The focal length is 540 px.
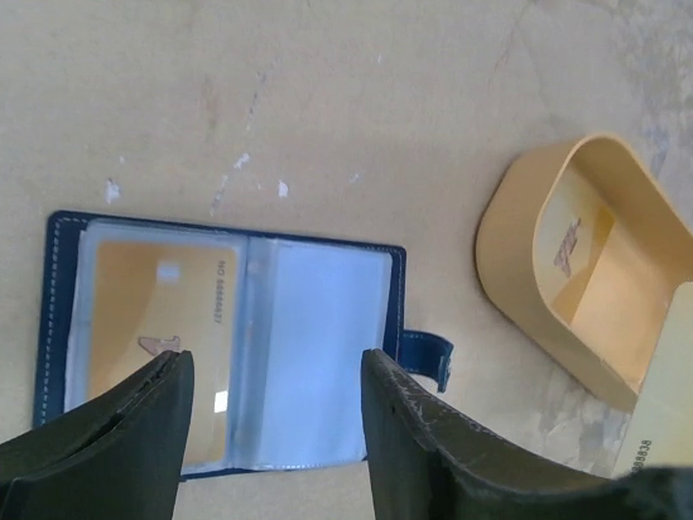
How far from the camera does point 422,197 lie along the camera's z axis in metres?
0.275

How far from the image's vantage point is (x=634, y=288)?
0.361 m

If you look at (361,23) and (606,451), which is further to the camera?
(606,451)

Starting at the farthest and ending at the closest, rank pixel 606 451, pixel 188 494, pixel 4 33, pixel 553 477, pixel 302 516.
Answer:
pixel 606 451 > pixel 302 516 > pixel 188 494 > pixel 4 33 > pixel 553 477

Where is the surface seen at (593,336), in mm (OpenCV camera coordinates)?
(150, 47, 342)

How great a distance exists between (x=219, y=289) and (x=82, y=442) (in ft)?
0.437

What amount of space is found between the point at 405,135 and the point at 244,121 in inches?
3.31

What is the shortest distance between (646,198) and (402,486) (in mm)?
287

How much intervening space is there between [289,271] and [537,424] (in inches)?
7.56

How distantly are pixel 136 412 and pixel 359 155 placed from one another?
0.183m

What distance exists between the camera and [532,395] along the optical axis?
12.70 inches

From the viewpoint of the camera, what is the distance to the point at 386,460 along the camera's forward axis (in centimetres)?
10.4

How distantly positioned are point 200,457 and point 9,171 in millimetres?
128

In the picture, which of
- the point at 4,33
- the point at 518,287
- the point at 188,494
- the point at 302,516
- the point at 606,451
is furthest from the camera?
the point at 606,451

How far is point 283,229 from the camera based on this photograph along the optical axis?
235 millimetres

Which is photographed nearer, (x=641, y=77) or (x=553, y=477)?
(x=553, y=477)

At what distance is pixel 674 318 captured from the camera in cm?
16.7

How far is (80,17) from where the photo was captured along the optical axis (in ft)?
0.623

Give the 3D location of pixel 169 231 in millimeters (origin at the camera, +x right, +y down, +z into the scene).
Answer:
(-66, -11, 199)

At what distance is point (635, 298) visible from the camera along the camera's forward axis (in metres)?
0.363

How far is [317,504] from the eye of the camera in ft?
0.815

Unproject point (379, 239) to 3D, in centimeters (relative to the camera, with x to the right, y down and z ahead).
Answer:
(1.5, -1.0, 26.2)

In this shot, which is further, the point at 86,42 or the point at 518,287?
the point at 518,287
